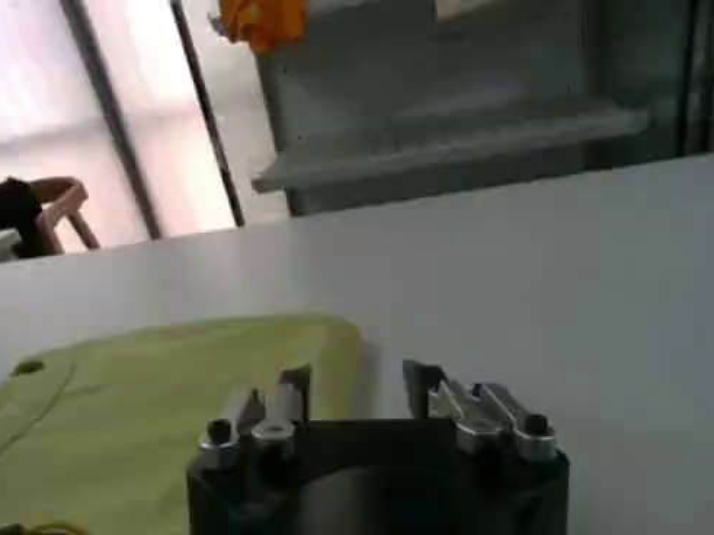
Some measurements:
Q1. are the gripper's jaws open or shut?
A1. open

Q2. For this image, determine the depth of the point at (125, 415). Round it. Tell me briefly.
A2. About 12 inches from the camera.

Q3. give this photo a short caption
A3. gripper over a table with fabric

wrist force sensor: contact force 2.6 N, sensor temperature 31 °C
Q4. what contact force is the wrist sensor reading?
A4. 2.6 N

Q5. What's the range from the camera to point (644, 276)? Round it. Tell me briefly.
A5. Maybe 14 inches.

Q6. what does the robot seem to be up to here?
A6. it seems to be handling or folding a piece of fabric on a table.

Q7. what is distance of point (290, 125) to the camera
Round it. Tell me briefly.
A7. About 59 inches from the camera.

